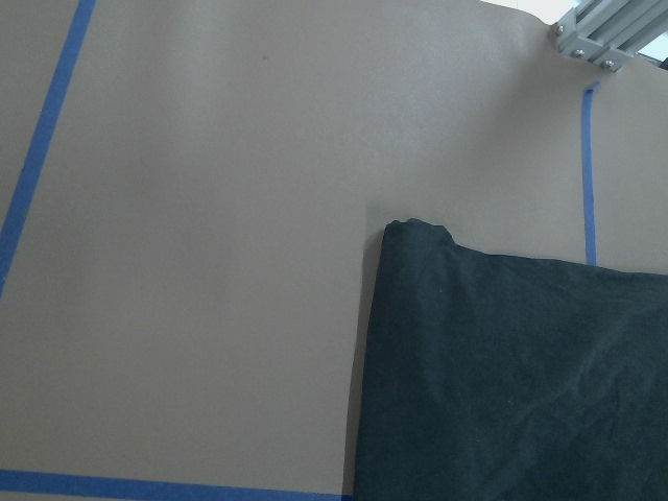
### From where this photo was taken, how far away is the spot at <523, 53>?
41.5 centimetres

### need distance the spot at <523, 53> to the spot at <208, 159>
28.6 centimetres

### Which one is closer to the lens, the spot at <599, 458> or the spot at <57, 420>, in this image?
the spot at <57, 420>

### depth of the spot at <208, 159>
31.2 centimetres

### How far does the spot at <213, 367> lie from the point of view of this shot?
28.1 centimetres

### depth check: the spot at <403, 403> vs the spot at <566, 46>, which is farther
the spot at <566, 46>

